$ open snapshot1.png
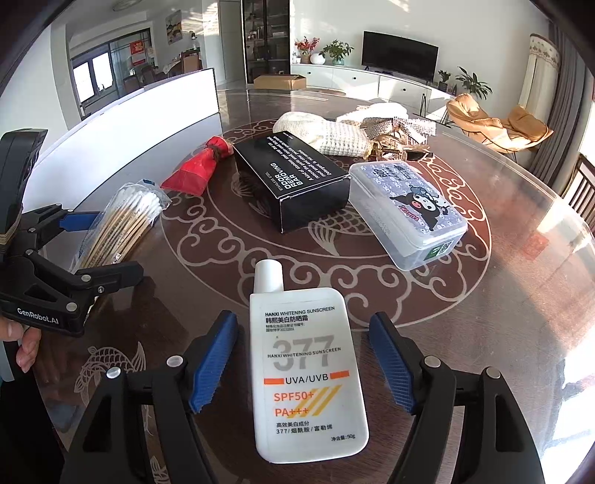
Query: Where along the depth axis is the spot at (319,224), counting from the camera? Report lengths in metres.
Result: 0.182
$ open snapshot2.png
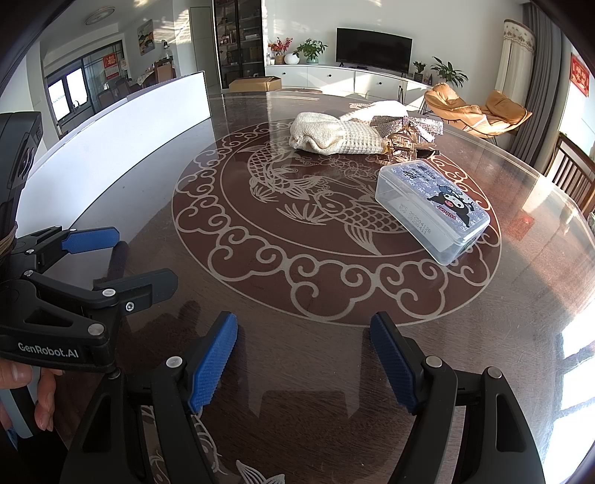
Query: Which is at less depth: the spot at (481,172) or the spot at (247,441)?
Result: spot at (247,441)
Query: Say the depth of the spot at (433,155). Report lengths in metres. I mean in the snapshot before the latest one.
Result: 0.271
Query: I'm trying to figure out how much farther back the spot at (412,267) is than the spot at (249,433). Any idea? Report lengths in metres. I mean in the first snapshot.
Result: 0.056
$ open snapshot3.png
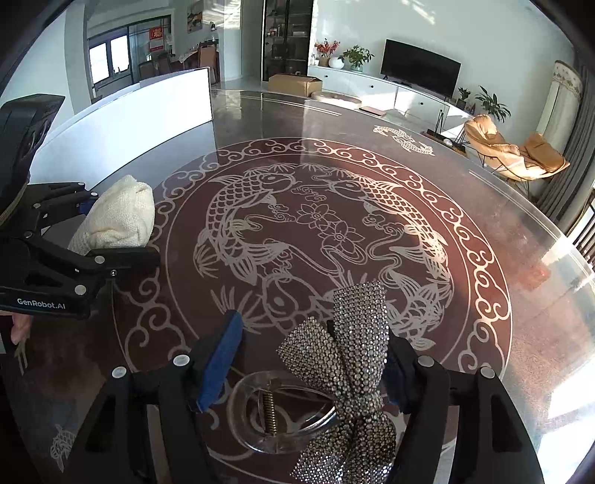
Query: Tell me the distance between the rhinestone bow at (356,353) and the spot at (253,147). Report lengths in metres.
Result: 0.270
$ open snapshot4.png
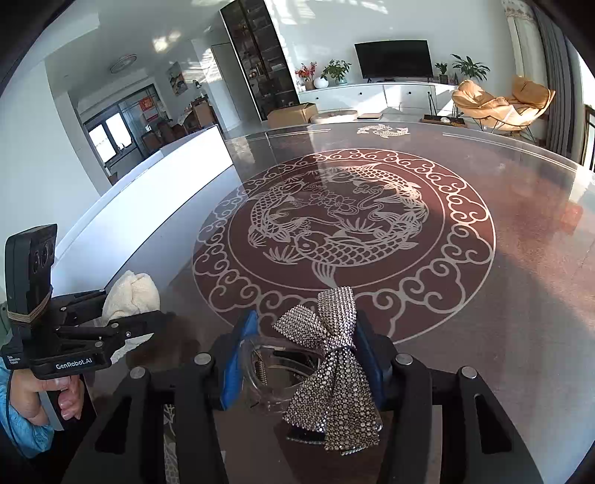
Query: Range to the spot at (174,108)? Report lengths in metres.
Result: 3.796
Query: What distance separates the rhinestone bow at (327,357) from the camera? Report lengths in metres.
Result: 0.094
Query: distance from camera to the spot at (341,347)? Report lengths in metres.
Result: 0.096
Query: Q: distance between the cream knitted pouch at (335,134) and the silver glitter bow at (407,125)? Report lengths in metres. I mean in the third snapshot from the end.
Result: 0.089
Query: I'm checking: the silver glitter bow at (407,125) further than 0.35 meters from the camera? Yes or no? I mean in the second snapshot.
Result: no
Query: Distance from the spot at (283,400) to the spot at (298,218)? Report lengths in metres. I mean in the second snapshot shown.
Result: 0.133
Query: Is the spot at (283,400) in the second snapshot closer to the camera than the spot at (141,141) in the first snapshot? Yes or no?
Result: yes
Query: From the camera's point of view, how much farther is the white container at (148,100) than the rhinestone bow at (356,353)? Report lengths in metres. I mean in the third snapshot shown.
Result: 0.128
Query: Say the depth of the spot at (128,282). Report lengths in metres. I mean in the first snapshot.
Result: 0.129
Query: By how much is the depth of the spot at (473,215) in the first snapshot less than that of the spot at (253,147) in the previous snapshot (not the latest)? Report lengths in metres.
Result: 0.073
